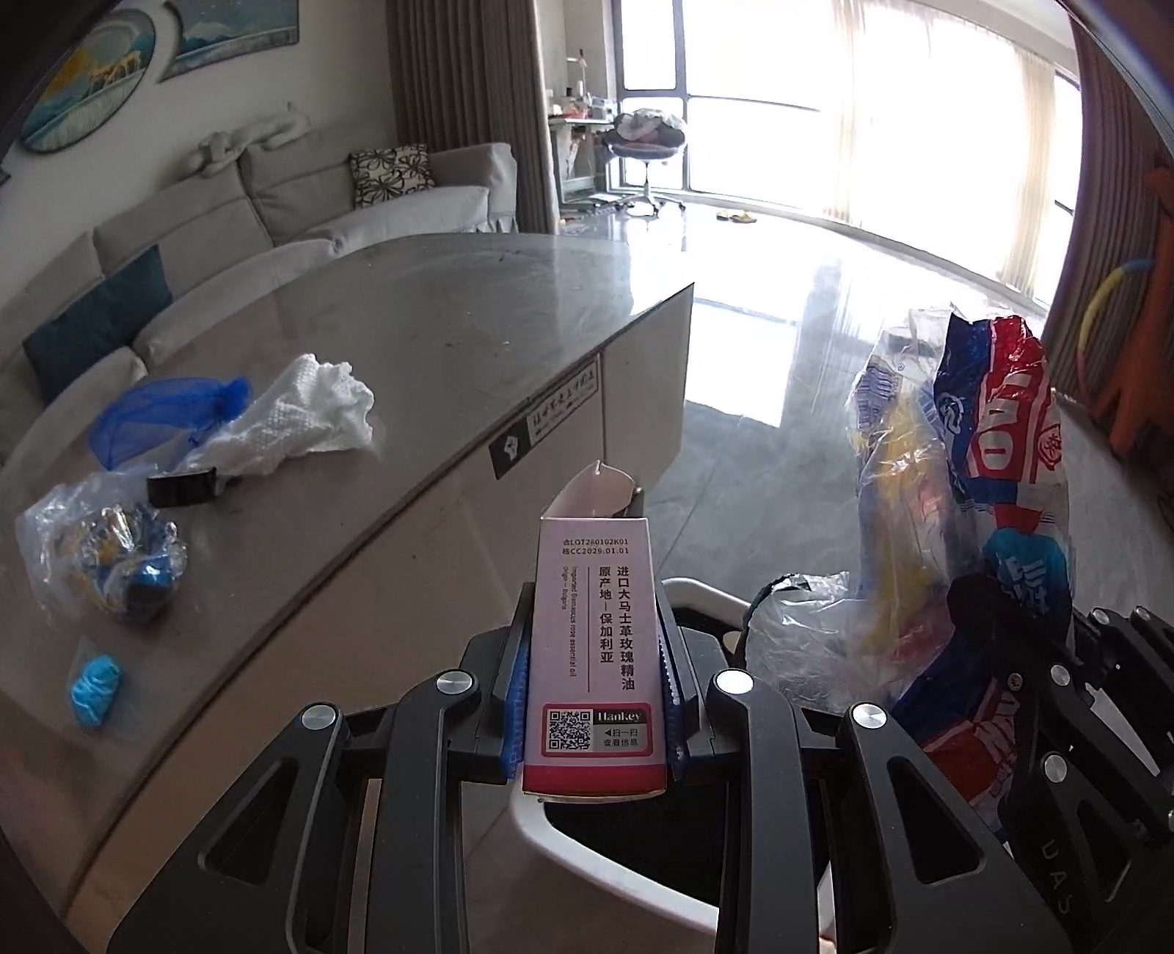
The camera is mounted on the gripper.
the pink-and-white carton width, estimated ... 1.0 inches
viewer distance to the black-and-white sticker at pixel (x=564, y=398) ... 12.0 inches
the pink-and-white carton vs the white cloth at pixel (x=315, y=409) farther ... the white cloth
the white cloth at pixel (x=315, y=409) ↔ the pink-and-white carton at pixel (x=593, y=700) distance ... 10.2 inches
